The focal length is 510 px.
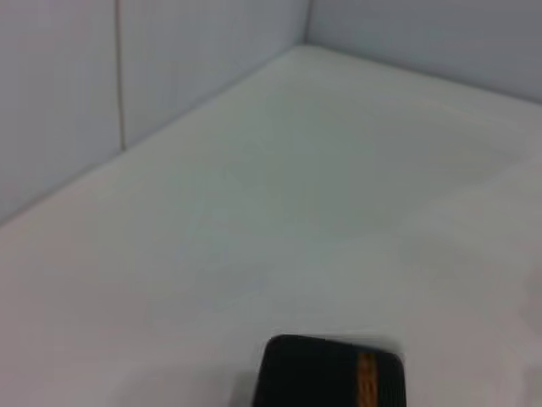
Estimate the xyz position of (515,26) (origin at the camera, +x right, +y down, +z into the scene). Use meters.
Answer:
(0.275, -0.198, 0.574)

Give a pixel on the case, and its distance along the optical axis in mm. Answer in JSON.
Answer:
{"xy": [322, 373], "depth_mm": 238}

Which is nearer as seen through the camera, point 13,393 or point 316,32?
point 13,393

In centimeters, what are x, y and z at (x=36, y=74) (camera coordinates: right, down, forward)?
(-12.9, -7.5, 29.5)

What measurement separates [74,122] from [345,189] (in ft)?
0.64

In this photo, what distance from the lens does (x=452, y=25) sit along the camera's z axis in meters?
0.60

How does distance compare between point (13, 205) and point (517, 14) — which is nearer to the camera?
point (13, 205)

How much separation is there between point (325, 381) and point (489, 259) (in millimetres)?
162

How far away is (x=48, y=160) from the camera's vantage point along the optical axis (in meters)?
0.33

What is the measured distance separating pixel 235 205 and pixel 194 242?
0.05m

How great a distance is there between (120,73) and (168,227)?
11.9 centimetres

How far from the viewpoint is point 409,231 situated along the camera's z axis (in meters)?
0.35

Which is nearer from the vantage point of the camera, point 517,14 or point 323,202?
point 323,202

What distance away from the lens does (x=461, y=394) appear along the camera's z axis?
24.8 cm

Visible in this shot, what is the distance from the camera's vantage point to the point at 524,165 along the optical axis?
0.45 metres

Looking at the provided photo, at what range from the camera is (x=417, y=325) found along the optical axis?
0.28 meters

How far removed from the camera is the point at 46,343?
0.24 meters

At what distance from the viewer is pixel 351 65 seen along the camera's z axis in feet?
2.03
